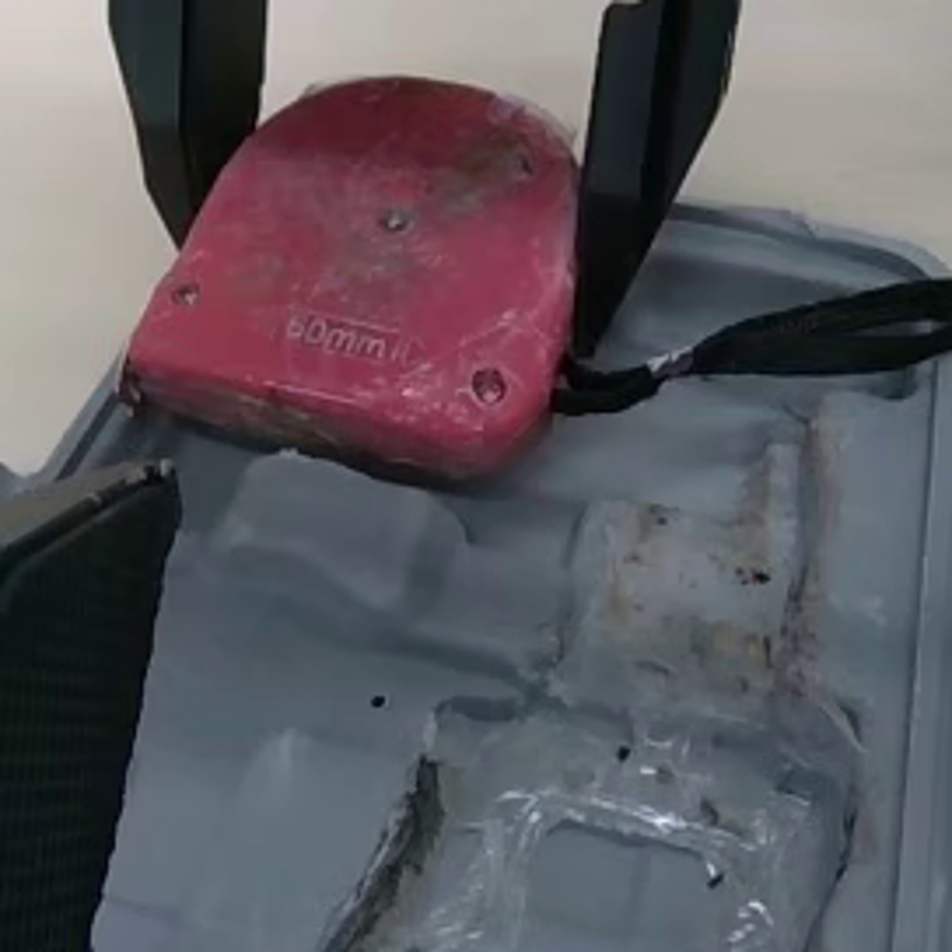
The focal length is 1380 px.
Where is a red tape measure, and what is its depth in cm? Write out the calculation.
Location: (362, 292)
Edge pixels: (185, 231), (570, 305)
Size in pixels = √((570 − 185)² + (305 − 231)²) = 392 px
Physical size ≈ 5.5 cm
Depth = focal length × physical size ÷ size in pixels = 1380 × 5.5 ÷ 392 = 19.4 cm
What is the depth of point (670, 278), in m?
0.214
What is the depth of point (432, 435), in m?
0.179
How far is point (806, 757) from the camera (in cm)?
16.4
